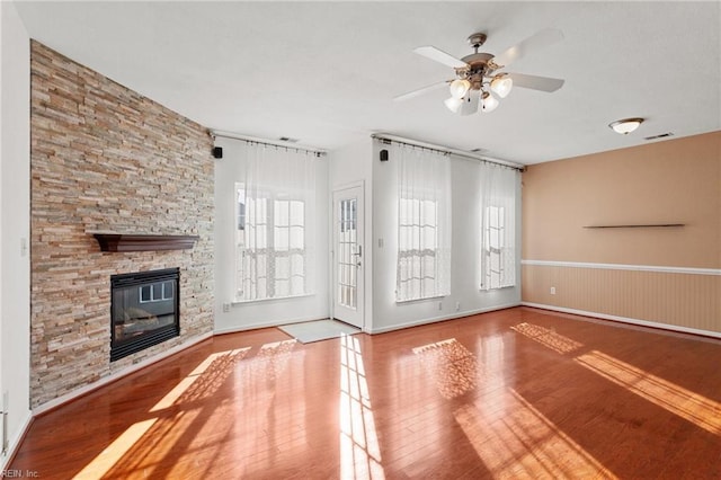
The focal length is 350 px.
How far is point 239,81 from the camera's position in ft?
10.3

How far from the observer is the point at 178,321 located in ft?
13.4

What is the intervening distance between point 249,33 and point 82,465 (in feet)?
9.34

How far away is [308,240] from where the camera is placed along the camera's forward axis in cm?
539

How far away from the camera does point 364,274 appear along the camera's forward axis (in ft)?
16.1

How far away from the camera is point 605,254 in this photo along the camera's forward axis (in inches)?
226

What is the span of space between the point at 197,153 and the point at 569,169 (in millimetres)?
5924

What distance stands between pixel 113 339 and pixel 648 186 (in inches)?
277

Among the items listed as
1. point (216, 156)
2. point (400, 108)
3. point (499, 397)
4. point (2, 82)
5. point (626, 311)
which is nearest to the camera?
point (2, 82)

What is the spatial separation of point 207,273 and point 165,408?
2.05 meters

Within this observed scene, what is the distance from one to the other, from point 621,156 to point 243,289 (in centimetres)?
603

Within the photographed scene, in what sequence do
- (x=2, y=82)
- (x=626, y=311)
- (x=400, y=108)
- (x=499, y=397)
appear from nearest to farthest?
(x=2, y=82) → (x=499, y=397) → (x=400, y=108) → (x=626, y=311)

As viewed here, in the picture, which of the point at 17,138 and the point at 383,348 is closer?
the point at 17,138

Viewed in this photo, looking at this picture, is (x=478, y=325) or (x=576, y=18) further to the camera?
(x=478, y=325)

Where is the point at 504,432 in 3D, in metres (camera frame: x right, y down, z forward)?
(0.97, 1.30, 2.39)

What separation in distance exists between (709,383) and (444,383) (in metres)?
2.37

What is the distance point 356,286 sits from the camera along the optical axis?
510cm

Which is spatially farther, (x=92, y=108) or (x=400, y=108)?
(x=400, y=108)

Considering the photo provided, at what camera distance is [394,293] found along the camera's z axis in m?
5.00

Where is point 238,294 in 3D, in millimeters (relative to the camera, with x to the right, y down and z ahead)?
(-1652, 739, 4789)

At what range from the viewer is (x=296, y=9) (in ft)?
7.07

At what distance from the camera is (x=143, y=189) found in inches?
140

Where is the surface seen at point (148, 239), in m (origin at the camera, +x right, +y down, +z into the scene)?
(-2.04, -0.01, 3.41)
